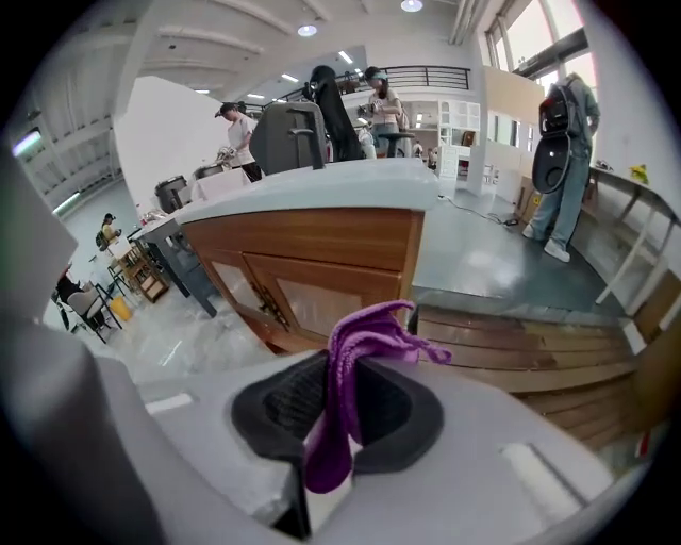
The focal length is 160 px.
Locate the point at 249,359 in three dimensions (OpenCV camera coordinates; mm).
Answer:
(-533, 497, 785)

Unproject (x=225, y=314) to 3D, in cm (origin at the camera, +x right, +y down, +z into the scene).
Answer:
(-90.1, 32.0, 105.7)

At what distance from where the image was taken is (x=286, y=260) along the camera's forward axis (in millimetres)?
247

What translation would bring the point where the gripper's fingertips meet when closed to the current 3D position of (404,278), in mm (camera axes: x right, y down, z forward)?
(83, -47, 78)

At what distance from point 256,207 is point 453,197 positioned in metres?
2.43

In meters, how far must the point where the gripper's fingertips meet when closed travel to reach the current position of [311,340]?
0.36

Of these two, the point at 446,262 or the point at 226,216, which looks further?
the point at 446,262

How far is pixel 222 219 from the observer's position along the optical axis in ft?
0.82

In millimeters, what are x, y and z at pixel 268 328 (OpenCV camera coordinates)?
(-359, 271, 723)

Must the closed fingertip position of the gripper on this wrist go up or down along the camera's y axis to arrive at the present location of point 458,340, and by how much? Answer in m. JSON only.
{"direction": "down", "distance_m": 0.224}

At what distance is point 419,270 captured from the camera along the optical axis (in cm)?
76.3

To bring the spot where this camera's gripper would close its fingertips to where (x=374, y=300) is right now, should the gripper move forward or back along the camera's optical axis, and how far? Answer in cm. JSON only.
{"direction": "forward", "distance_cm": 12.5}

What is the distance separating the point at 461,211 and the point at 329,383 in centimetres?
192.0

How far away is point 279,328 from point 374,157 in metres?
1.15

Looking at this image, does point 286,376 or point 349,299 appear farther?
point 349,299

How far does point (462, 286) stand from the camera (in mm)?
634

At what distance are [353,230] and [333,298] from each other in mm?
136

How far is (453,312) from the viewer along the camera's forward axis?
0.65m

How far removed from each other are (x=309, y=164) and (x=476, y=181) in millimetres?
2529

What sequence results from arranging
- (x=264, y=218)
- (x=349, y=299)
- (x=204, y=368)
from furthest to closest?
(x=204, y=368)
(x=349, y=299)
(x=264, y=218)

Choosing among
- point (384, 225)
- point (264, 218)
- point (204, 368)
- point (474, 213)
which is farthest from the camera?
point (474, 213)

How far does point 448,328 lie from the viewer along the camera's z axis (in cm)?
60.0

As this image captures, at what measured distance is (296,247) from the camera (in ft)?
0.73

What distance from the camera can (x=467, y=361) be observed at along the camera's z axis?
0.47m

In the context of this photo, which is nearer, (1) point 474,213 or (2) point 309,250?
(2) point 309,250

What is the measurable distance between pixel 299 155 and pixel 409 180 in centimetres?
89.7

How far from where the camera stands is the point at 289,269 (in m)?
0.26
